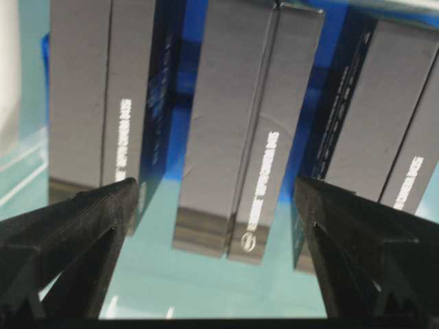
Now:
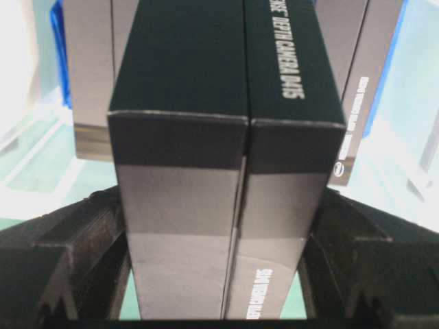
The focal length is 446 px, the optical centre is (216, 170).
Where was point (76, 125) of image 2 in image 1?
[51, 179]
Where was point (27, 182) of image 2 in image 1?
out of view
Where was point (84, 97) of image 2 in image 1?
[64, 146]
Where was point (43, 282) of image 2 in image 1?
on the gripper
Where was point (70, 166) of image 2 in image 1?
hidden
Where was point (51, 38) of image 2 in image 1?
[39, 71]
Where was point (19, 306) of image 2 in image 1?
on the gripper
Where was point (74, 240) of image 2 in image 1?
on the gripper
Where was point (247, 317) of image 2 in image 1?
out of view
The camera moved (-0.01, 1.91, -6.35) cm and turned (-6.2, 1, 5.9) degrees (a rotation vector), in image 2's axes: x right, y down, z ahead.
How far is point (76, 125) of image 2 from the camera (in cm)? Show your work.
Same point in image 1: (51, 179)
Lens distortion: small
Without the rotation = (51, 179) rotated by (6.2, -1, -5.9) degrees = (41, 148)
Shift in x = 41 - 76 = -35 px
Pixels from centre = 41 - 216 = -175 px
Depth = (focal length · move right - pixels from centre · move ahead) / shift = (446 · (-0.01) - (-175) · (-6.35)) / (-35) = (-4.46 - 1111.25) / (-35) = -1115.71 / (-35) = 31.9 cm
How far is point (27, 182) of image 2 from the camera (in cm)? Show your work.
Same point in image 1: out of view, so can't triangulate
Depth by eye ≈ 32.2 cm
